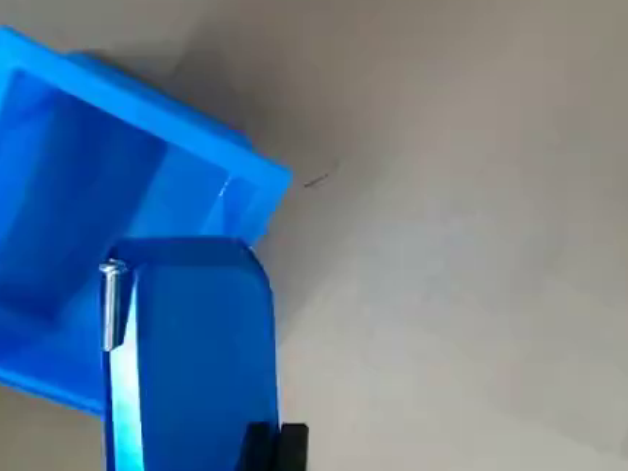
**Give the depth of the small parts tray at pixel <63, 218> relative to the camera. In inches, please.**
About 11.3 inches

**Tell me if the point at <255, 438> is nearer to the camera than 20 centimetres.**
Yes

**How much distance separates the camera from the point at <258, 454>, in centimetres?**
About 12.9 centimetres

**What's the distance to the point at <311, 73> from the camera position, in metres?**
About 0.279 metres

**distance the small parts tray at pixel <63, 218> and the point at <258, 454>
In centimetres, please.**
About 20.5 centimetres

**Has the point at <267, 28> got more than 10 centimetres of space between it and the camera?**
Yes

